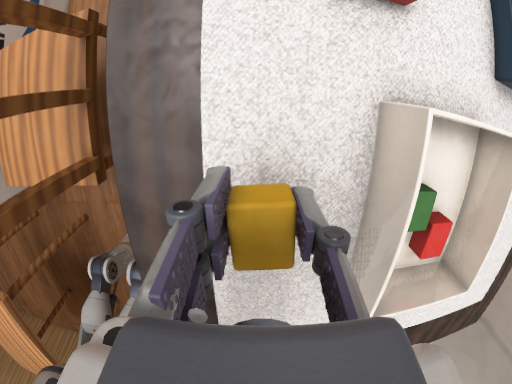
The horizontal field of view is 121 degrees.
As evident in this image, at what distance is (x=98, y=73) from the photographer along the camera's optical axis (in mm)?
810

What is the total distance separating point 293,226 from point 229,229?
0.110ft

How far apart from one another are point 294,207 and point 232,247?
4.0 cm

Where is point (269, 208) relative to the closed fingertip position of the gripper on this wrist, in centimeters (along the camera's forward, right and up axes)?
(-1.3, 0.4, 0.4)

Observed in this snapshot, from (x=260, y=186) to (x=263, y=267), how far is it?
0.047 meters

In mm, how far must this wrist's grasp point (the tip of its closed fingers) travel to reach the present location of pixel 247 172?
95

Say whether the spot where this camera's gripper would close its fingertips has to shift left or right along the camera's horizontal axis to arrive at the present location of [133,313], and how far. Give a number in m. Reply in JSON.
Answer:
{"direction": "left", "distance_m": 0.034}

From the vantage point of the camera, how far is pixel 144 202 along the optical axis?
0.238 m

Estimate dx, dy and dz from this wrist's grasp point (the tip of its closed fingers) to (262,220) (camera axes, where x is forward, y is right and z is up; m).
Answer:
(-0.010, 0.000, -0.002)

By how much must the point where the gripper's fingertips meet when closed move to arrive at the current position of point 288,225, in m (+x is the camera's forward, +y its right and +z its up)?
(-0.009, 0.014, -0.005)

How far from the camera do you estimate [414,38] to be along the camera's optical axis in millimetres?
171

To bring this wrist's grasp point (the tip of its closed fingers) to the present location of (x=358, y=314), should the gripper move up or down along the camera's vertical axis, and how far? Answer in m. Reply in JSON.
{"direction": "down", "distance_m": 0.024}

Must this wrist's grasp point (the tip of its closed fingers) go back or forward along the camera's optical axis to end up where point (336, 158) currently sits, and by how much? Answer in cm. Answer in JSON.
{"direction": "forward", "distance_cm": 8.7}

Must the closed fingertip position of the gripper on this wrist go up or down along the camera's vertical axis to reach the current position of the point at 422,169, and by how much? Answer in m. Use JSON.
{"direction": "up", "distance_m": 0.029}

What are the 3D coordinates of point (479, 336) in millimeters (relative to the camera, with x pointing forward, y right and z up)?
(1400, 2319, -1500)

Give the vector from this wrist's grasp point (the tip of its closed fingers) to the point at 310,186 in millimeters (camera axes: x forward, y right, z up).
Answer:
(97, 50, 18)

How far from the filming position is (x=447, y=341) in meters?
1.495

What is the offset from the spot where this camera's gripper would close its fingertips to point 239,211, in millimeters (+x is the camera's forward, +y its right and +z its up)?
(-12, -11, 3)

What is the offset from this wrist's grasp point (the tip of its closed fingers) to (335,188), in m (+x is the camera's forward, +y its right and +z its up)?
(0.099, 0.076, 0.016)

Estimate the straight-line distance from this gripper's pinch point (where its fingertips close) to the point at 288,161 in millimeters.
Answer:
100
